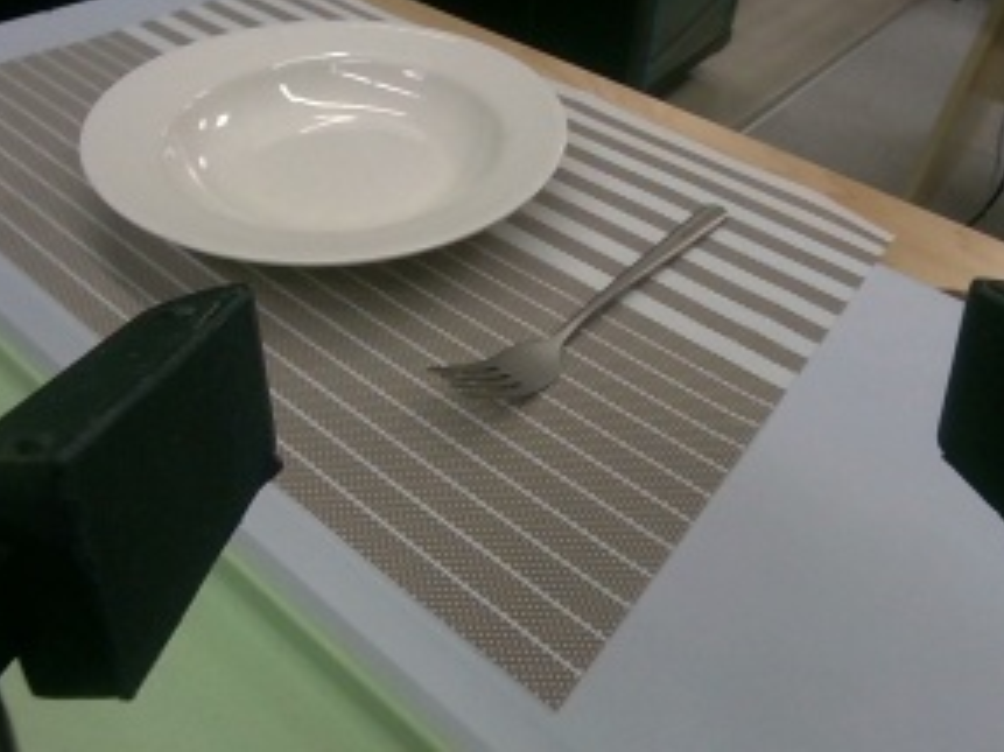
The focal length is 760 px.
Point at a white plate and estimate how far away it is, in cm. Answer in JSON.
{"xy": [334, 141], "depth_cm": 38.6}
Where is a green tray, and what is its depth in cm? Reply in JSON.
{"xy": [257, 690], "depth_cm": 19.9}
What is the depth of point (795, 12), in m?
2.506
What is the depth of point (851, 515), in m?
0.259
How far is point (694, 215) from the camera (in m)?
0.373
